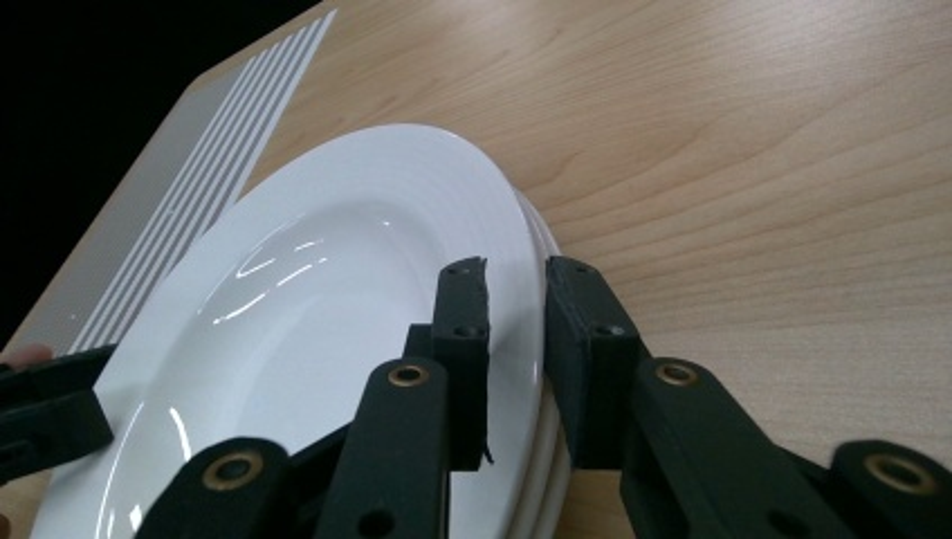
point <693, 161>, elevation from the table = 0.0 centimetres
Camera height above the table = 14.3 centimetres
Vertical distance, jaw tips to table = 5.7 centimetres
